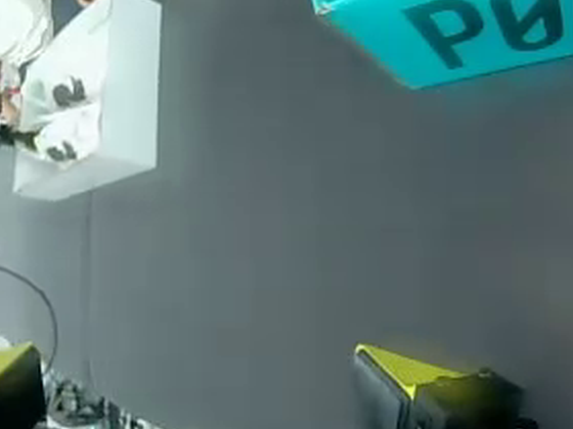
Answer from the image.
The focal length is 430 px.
- the point at [443, 301] ↔ the bench at [381, 215] distance: 9.7 cm.
- the bench at [381, 215] distance from viewpoint: 39.5 cm.
- the point at [391, 203] → the point at [80, 125] length: 52.7 cm.
- the point at [443, 301] z distance from camera: 35.1 cm.
- range delta the point at [74, 60] minus the point at [377, 193]: 29.7 cm.
- farther from lens, the point at [391, 203] or the point at [80, 125]: The point at [80, 125].
- the point at [416, 307] or the point at [267, 211] in front: The point at [416, 307].
